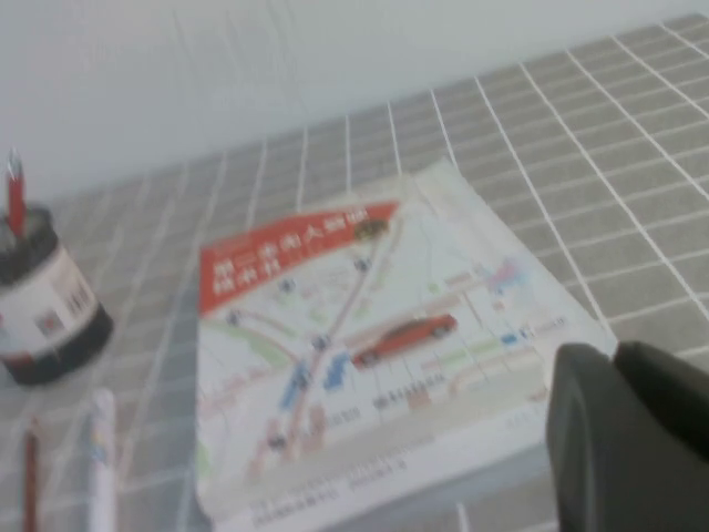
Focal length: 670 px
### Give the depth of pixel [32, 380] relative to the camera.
49.1 cm.

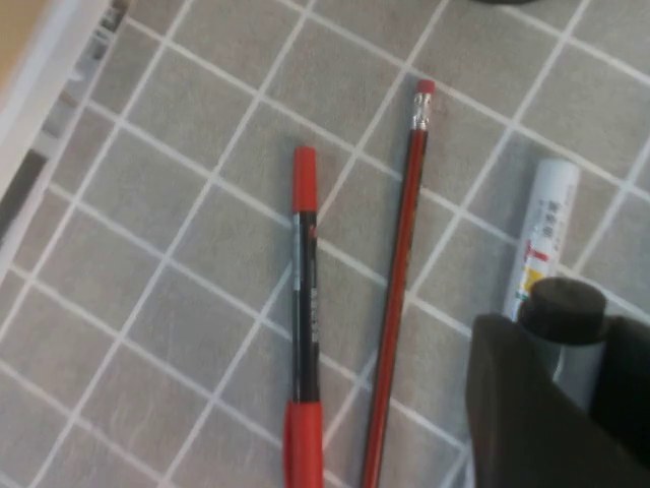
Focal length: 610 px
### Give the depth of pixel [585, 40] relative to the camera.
24.5 cm.

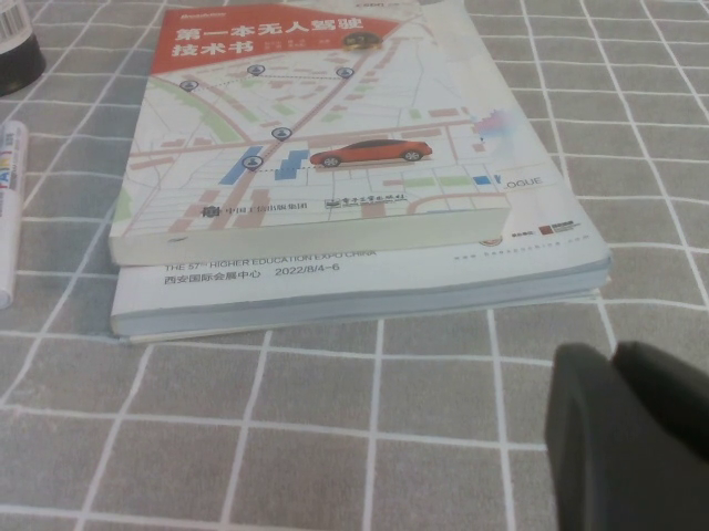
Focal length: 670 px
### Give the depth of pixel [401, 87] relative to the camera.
37.4 cm.

